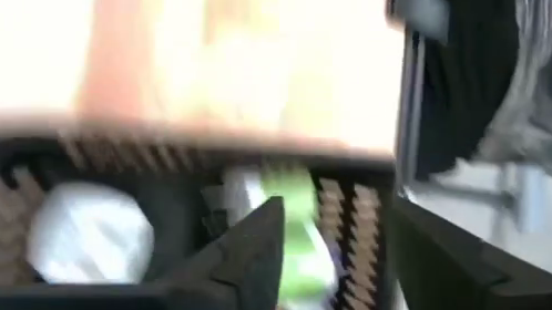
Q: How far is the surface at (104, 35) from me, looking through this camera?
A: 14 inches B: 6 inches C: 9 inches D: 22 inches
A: B: 6 inches
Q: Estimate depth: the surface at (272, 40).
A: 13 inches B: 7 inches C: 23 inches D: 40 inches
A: B: 7 inches
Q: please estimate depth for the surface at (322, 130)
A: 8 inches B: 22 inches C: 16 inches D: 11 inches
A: A: 8 inches
